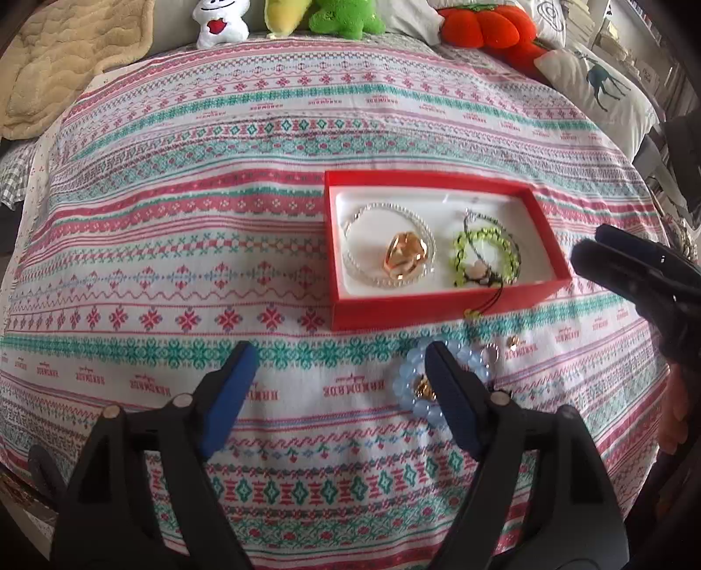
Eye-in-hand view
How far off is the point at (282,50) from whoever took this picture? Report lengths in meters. About 0.285 m
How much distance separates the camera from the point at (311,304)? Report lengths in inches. About 7.3 in
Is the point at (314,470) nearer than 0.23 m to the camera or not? Yes
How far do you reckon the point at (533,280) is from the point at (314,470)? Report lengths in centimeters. About 20.4 cm
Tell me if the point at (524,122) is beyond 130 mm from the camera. Yes
